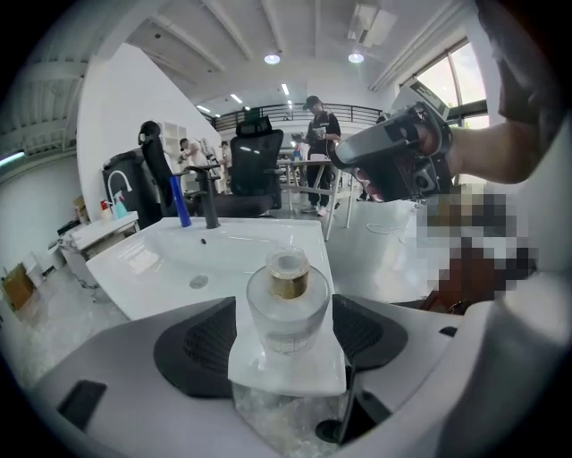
1. how far away is the spot at pixel (190, 254) from the camera in this shot
Spell it out.
forty centimetres
2. How much more remote from the camera is the spot at pixel (382, 240) than the spot at pixel (343, 152)? Spell it out.
one hundred fifteen centimetres
3. Tell me which of the spot at pixel (298, 118) and the spot at pixel (322, 265) sits nearer to the lens.
the spot at pixel (322, 265)
4. quick check: the spot at pixel (316, 206) or the spot at pixel (300, 246) closer to cam?
the spot at pixel (300, 246)
